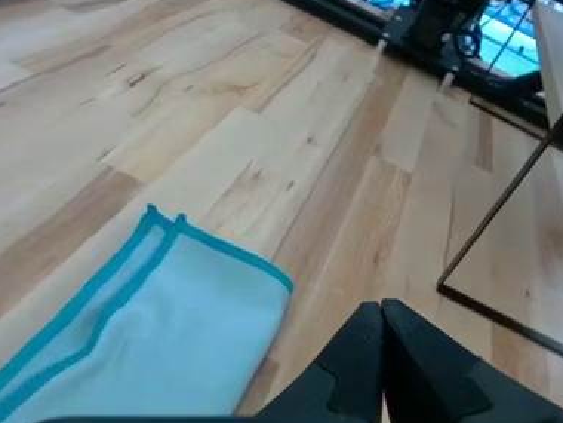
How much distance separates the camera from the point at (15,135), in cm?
Approximately 34.0 cm.
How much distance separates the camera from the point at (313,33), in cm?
Approximately 66.0 cm.
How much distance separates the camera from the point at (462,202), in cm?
Approximately 45.3 cm.
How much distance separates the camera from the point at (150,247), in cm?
Approximately 27.8 cm.
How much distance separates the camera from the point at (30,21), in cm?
Approximately 45.5 cm.
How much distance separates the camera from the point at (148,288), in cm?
Approximately 25.9 cm.
